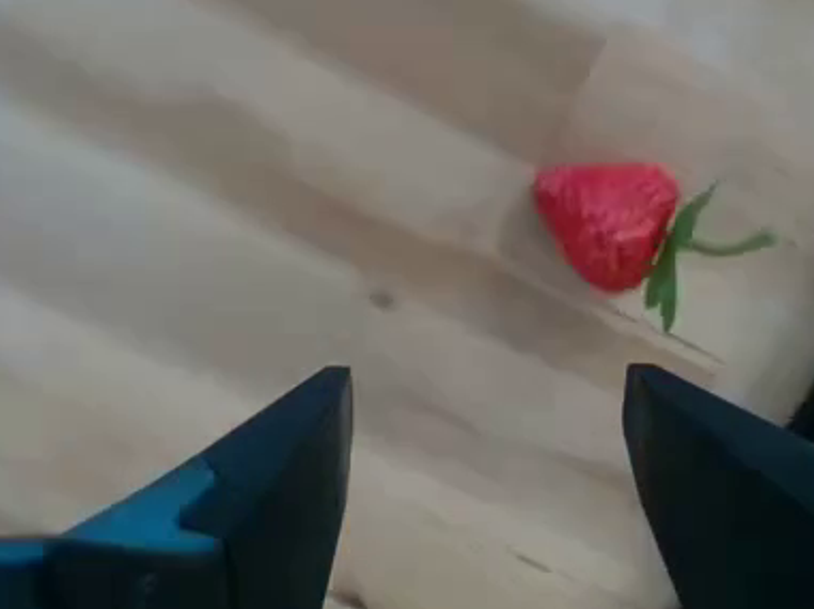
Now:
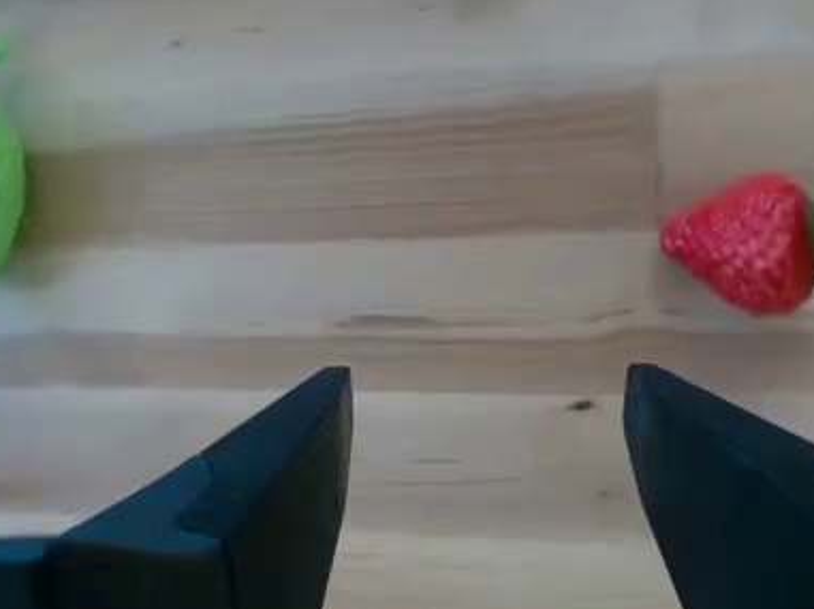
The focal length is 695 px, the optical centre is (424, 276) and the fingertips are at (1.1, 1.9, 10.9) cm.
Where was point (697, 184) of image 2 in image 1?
[591, 146]
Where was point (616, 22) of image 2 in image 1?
out of view
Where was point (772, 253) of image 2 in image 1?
[636, 232]
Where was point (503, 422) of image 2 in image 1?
[306, 278]
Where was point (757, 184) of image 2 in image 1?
[648, 169]
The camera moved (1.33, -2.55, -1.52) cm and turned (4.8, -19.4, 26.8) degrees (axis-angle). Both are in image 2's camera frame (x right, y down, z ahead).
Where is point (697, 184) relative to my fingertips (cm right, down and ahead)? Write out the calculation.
In image 1: (591, 146)
Lens distortion: small
Without the rotation = (591, 146) rotated by (-4.8, 19.4, -26.8) degrees = (780, 64)
Parallax in y = 64 - 184 = -120 px
Pixels from centre = 64 - 276 = -212 px
Depth = (focal length * move down - pixels from centre * move ahead) / parallax = (695 * (-2.55) - (-212) * (-1.52)) / (-120) = (-1772.25 - 322.24) / (-120) = -2094.49 / (-120) = 17.5 cm
Right of the camera = (x - centre x) * depth / focal length = (697 - 424) * 17.5 / 695 = 6.9 cm
Down from the camera = (y - centre y) * depth / focal length = (184 - 276) * 17.5 / 695 = -2.3 cm
From the fingertips = (right, down, depth) - fingertips = (6.9, -2.3, 17.5) - (1.1, 1.9, 10.9) = (5.8, -4.2, 6.6) cm
If I closed now, would that point be between the fingertips? no
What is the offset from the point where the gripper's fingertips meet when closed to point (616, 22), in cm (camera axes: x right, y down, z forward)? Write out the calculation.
In image 1: out of view, so can't triangulate
Depth ~ 17.6 cm
Right of the camera = (x - centre x) * depth / focal length = (616 - 424) * 17.6 / 695 = 4.9 cm
Down from the camera = (y - centre y) * depth / focal length = (22 - 276) * 17.6 / 695 = -6.4 cm
From the fingertips = (right, down, depth) - fingertips = (4.9, -6.4, 17.6) - (1.1, 1.9, 10.9) = (3.8, -8.3, 6.7) cm
If I closed now, would that point be between the fingertips? no
